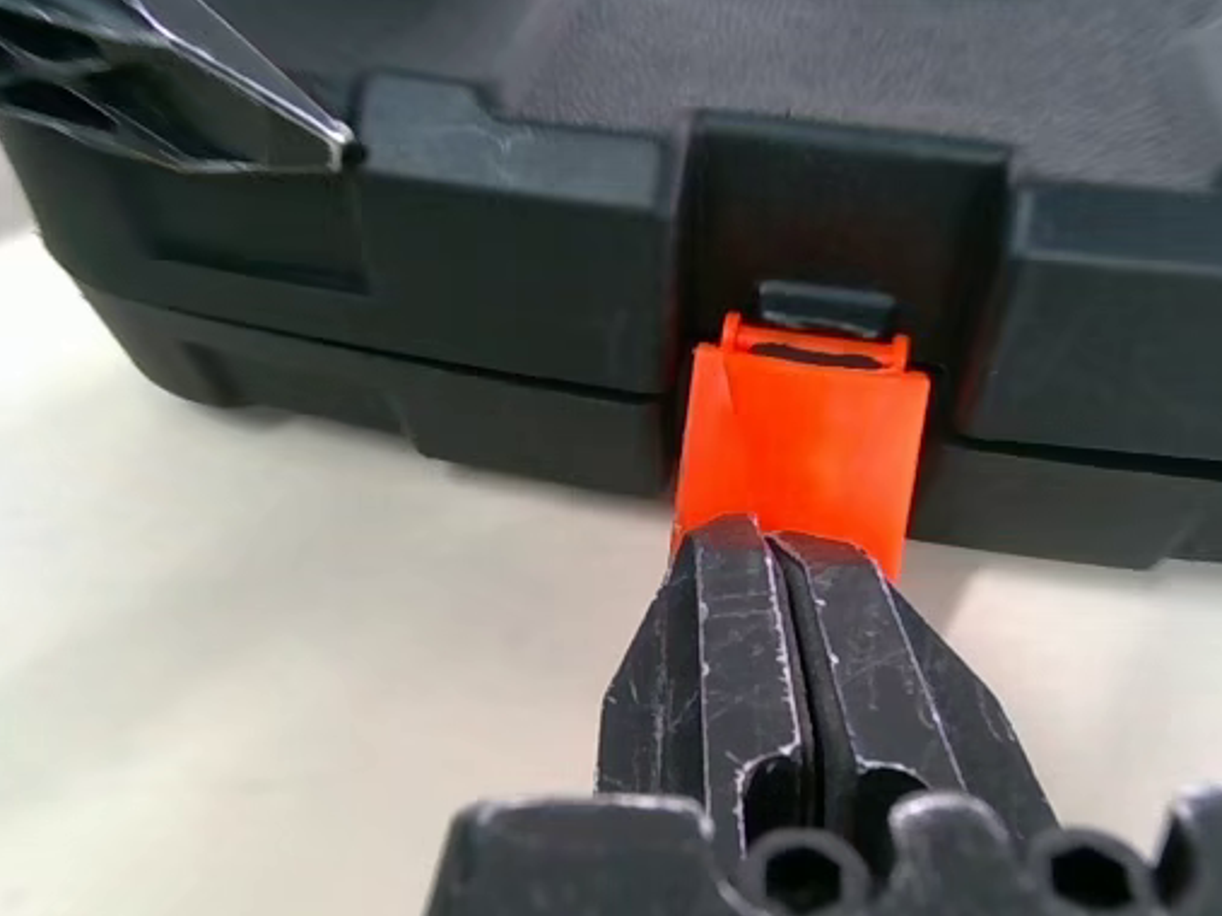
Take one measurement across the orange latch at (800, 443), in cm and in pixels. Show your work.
Physical span ≈ 2.5 cm
Opposite edges: (689, 429), (916, 459)
Span in the image = √((916 - 689)² + (459 - 429)²) = 229 px
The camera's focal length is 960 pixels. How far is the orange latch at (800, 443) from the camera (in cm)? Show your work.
Distance = focal length · physical span / span in the image = 960 · 2.5 / 229 = 10.5 cm
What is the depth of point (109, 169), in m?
0.12
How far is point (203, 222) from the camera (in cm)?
12.0
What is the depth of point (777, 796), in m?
0.06
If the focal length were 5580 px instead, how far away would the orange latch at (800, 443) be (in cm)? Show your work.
Distance = focal length · physical span / span in the image = 5580 · 2.5 / 229 = 60.9 cm
